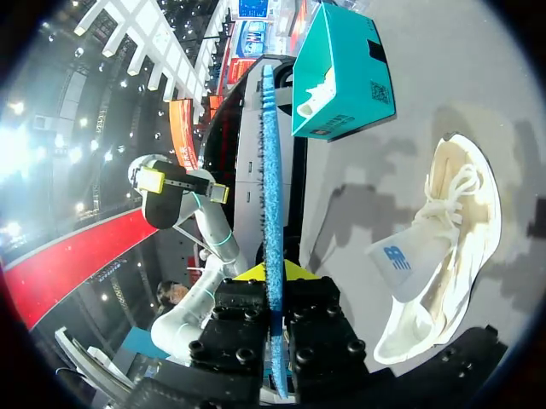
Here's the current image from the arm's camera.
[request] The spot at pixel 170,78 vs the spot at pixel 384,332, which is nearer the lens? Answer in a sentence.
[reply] It looks like the spot at pixel 384,332 is nearer.
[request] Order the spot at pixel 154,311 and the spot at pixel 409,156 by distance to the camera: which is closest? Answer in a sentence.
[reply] The spot at pixel 409,156 is in front.
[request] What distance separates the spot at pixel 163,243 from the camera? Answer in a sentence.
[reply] I'd estimate 567.2 cm.
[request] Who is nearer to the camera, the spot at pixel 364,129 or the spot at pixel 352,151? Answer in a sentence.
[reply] The spot at pixel 364,129 is closest.
